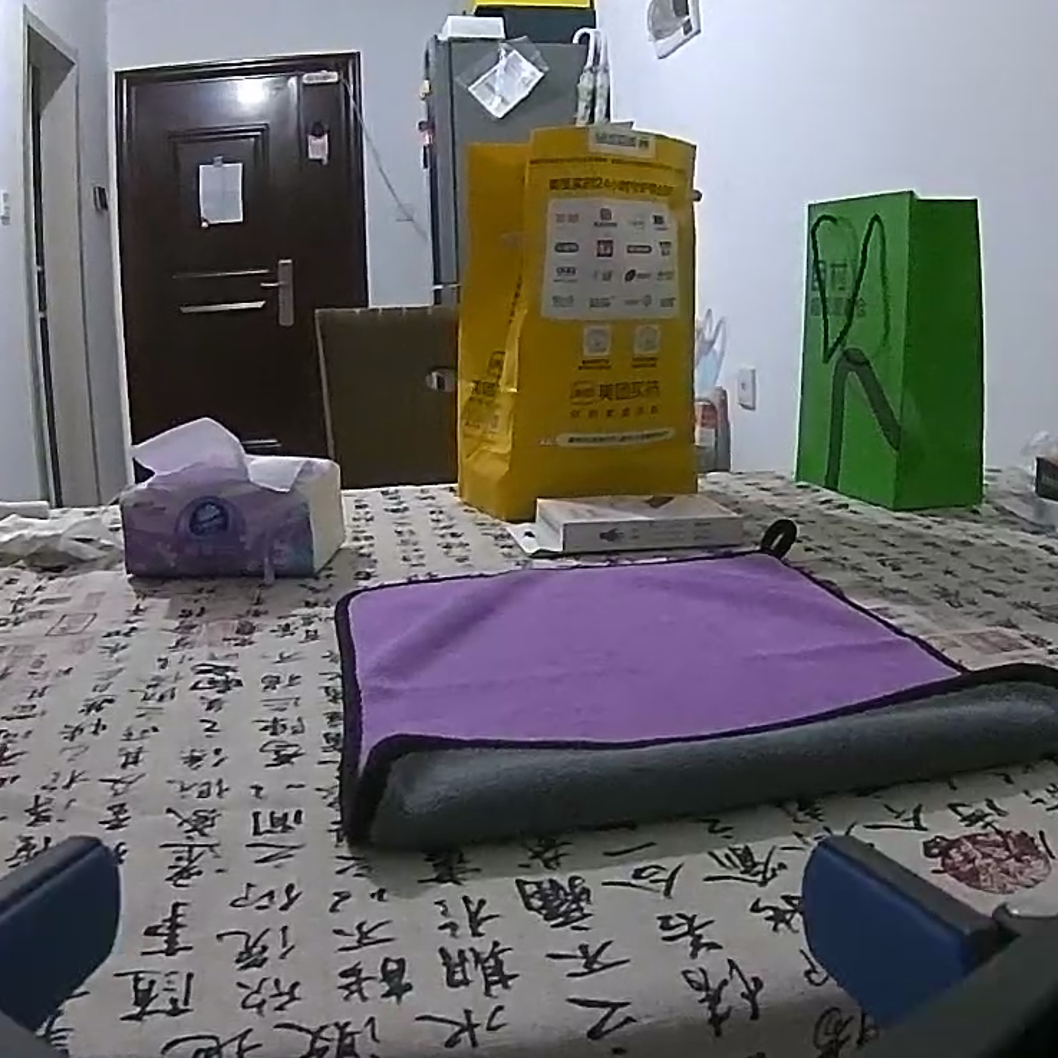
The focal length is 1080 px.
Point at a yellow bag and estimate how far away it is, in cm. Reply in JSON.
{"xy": [579, 332], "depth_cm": 78.1}
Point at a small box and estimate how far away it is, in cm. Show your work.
Location: (639, 520)
Edge pixels: (534, 526), (745, 521)
Size in the image = √((745 - 534)² + (526 - 521)²) = 211 px
Actual size ≈ 14.6 cm
Depth = focal length · actual size / size in the image = 1080 · 14.6 / 211 = 74.7 cm
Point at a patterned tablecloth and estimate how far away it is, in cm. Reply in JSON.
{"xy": [185, 814], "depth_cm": 36.5}
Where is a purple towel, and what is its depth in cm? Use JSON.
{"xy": [616, 649], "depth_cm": 51.3}
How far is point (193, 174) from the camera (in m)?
4.596
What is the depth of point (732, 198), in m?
2.196
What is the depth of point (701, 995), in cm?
25.7
